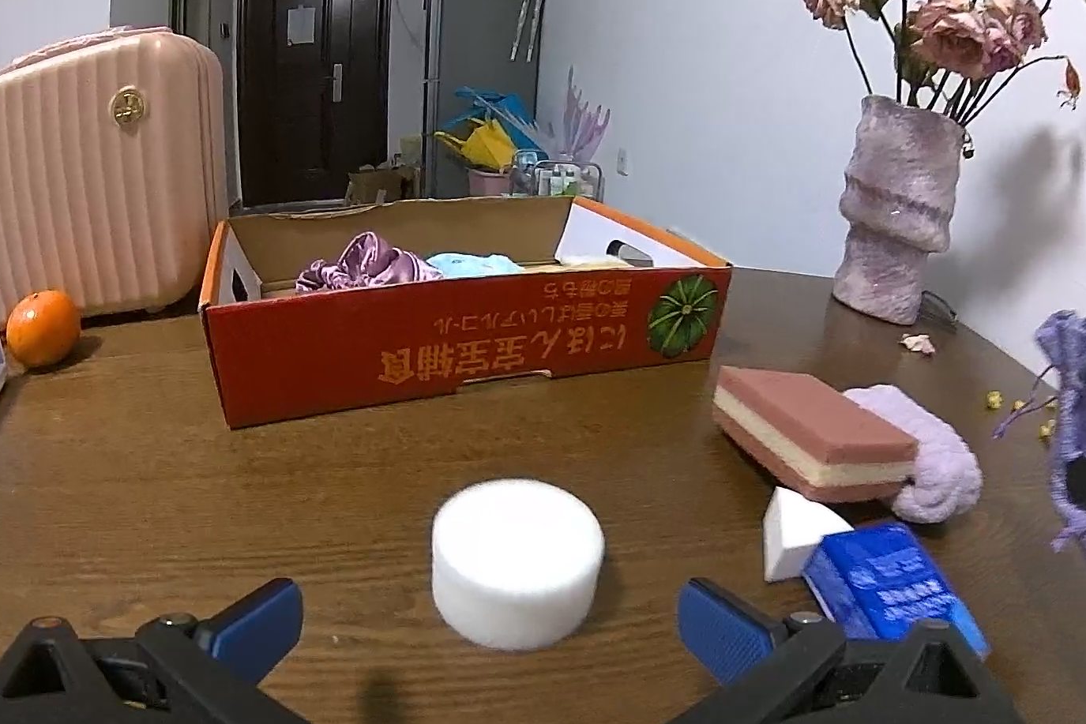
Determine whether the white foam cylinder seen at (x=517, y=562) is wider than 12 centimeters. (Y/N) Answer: N
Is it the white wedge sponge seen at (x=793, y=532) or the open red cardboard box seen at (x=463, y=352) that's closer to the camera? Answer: The white wedge sponge
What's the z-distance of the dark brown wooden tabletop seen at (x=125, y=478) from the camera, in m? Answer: 0.256 meters
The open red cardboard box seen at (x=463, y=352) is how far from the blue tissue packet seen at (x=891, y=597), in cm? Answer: 24.4 centimeters
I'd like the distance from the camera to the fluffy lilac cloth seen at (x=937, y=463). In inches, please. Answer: 9.1 inches
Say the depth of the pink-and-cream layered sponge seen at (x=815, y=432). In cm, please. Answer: 23.5 centimeters
